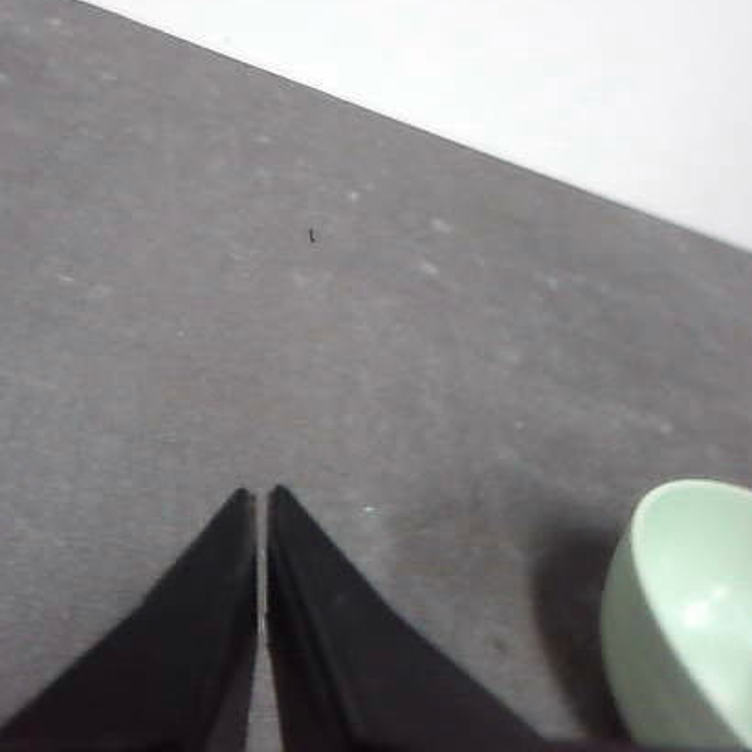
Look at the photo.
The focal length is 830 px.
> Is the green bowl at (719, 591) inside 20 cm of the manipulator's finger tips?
no
